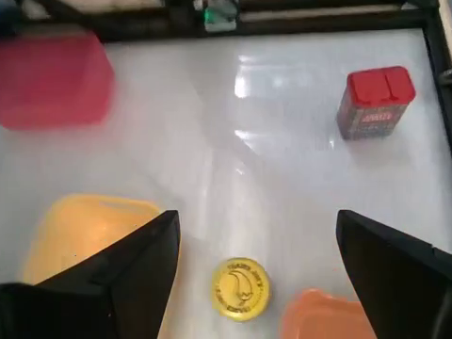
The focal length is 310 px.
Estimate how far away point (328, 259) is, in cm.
34.6
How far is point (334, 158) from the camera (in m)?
0.395
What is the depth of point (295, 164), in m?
0.401
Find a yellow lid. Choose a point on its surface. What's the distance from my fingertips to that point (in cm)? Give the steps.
Where the fingertips would meet: pixel (262, 222), depth ≈ 10.9 cm
Yellow lid: pixel (241, 286), depth ≈ 26.2 cm
Forward = object depth - fingertip depth = 26.2 - 10.9 = 15.3 cm
Right of the fingertips ≈ -0.3 cm
Down from the fingertips ≈ 8.1 cm
Total distance = √(forward² + right² + down²) = √(15.3² + (-0.3)² + 8.1²) = 17.3 cm
